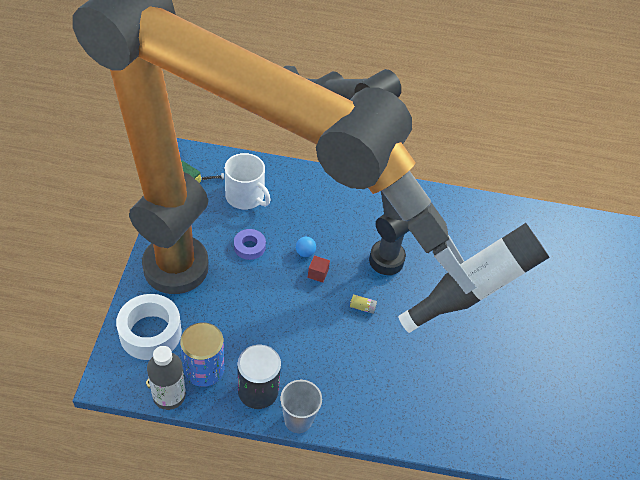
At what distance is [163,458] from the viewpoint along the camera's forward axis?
2.175m

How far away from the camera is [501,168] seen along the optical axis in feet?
9.912

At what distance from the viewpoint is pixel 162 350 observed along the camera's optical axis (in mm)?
1234

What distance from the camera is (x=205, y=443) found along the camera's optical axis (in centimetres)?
221.3

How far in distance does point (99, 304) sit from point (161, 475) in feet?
2.070

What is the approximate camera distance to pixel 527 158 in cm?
306.9

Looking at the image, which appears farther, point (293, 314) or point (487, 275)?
point (293, 314)

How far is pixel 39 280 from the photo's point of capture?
2.513m

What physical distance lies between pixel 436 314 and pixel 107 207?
189.5 centimetres

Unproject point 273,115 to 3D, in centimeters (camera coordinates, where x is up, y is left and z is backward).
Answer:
(17.3, 6.5, -103.9)

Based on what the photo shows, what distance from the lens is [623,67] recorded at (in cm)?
349.7

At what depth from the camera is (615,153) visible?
3.132m

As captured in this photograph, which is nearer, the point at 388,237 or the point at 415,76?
the point at 388,237

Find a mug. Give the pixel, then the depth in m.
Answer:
(247, 190), 1.581 m

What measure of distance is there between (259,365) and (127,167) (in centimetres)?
177.1

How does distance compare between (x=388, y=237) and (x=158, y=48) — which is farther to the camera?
(x=388, y=237)

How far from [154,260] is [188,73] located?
1.760ft

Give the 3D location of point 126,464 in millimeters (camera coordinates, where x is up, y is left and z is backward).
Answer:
(-647, 557, -2155)
